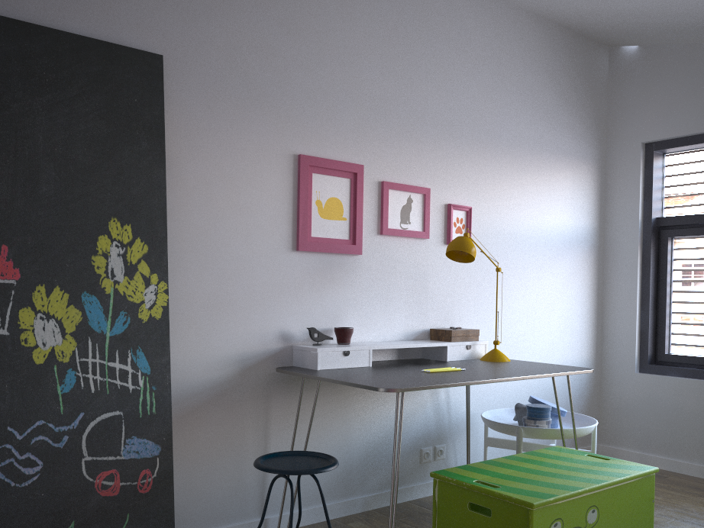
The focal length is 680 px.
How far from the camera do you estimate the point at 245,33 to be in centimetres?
299

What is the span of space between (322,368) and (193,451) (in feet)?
2.10

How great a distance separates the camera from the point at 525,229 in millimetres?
4145

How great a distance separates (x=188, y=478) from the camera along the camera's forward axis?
9.06 ft

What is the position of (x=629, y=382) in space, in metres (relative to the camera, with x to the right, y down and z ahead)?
(1.86, 0.79, 4.47)

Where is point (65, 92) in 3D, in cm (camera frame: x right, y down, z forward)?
(-102, -61, 247)

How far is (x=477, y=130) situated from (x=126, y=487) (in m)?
2.64

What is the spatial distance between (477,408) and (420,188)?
1314 mm

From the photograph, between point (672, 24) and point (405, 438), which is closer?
point (405, 438)

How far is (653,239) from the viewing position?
4.48 m

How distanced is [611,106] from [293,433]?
3233mm

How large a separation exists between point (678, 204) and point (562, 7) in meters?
1.51

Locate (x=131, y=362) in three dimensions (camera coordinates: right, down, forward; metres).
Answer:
(-0.81, 0.36, 2.48)

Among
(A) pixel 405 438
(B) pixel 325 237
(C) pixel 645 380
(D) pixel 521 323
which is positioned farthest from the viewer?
(C) pixel 645 380

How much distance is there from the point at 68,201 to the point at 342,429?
163 centimetres

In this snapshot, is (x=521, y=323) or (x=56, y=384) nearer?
(x=56, y=384)

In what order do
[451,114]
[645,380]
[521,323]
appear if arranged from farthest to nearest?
1. [645,380]
2. [521,323]
3. [451,114]

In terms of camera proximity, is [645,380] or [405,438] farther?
[645,380]

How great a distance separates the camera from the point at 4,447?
2.19 m

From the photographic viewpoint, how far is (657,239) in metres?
4.51

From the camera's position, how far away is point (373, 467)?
11.1ft

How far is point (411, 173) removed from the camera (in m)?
3.57

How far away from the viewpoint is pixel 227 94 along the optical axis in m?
2.92
